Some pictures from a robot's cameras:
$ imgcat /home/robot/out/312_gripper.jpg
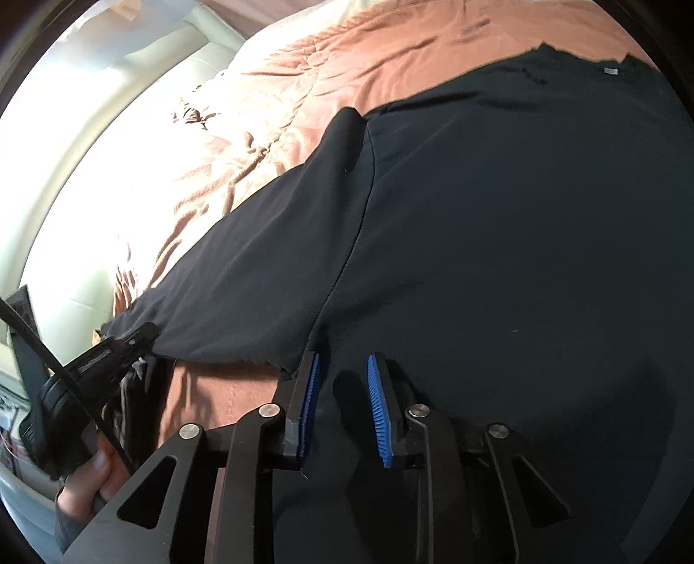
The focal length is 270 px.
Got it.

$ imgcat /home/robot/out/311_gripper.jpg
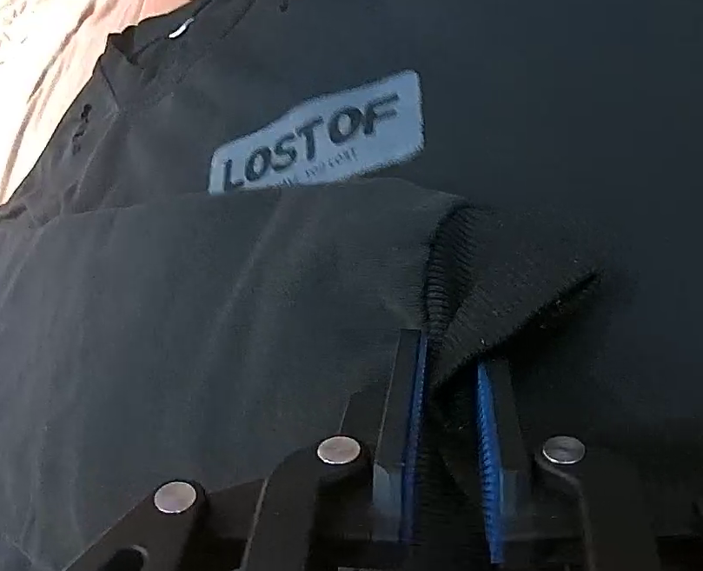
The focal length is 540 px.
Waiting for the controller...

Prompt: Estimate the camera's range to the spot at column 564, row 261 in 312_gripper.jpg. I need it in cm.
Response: approximately 10.6cm

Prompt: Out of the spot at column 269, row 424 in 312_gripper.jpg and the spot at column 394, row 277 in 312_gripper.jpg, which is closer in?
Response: the spot at column 269, row 424 in 312_gripper.jpg

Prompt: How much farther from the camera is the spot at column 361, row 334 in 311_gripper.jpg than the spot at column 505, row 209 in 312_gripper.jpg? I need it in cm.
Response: 3.6cm

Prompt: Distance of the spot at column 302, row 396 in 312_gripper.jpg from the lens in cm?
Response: approximately 8.8cm

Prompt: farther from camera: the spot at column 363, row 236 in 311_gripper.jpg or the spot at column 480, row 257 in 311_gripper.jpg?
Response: the spot at column 363, row 236 in 311_gripper.jpg

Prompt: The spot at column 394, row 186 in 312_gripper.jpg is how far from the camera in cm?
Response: approximately 16.8cm

